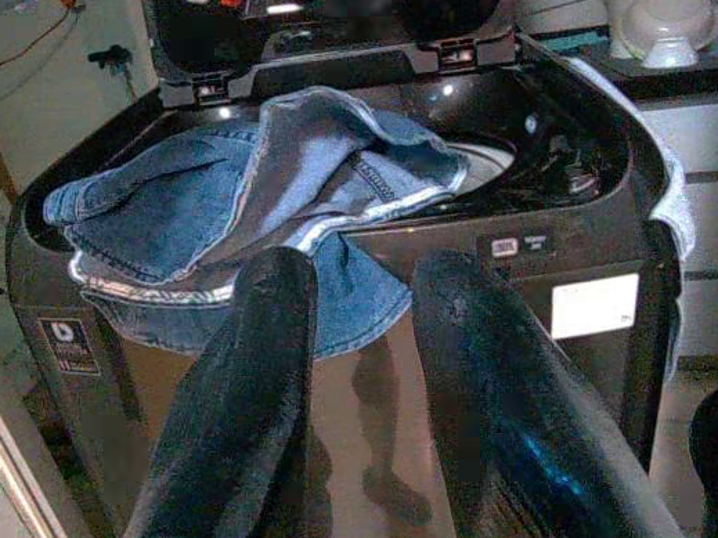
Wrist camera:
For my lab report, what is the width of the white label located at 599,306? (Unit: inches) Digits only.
2.3
